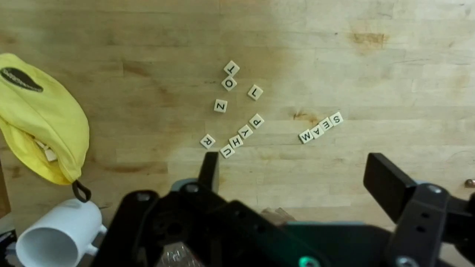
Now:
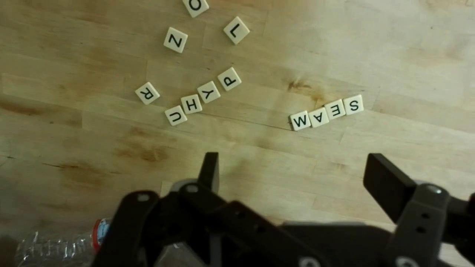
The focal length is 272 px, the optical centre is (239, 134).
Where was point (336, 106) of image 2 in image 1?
[326, 122]
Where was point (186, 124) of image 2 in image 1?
[234, 155]
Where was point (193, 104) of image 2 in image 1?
[237, 141]
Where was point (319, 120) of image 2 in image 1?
[317, 133]
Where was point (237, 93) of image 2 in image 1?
[262, 128]
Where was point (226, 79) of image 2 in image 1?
[255, 121]
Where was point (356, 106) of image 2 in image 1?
[338, 119]
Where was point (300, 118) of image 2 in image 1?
[305, 134]
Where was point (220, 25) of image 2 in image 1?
[245, 92]
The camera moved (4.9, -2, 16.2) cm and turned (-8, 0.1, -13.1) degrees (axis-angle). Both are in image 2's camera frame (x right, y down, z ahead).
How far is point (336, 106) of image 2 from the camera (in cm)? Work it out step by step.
Match in image 1: (326, 122)
Lens distortion: small
With the camera's turn undone = (326, 122) rotated by (8, -0.1, 13.1) degrees = (331, 104)
Shift in x = 331 - 336 = -5 px, too small to triangulate
Estimated depth ≈ 28.9 cm
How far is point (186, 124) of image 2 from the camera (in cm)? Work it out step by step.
Match in image 1: (234, 155)
Lens distortion: small
With the camera's turn undone = (234, 155) rotated by (8, -0.1, 13.1) degrees = (233, 116)
Shift in x = 233 - 186 = 47 px
Pixels from centre = 233 - 239 = -6 px
Depth = (focal length · move right - pixels from centre · move ahead) / shift = (272 · 4.9 - (-6) · 16.2) / 47 = (1332.8 - (-97.2)) / 47 = 1430 / 47 = 30.4 cm
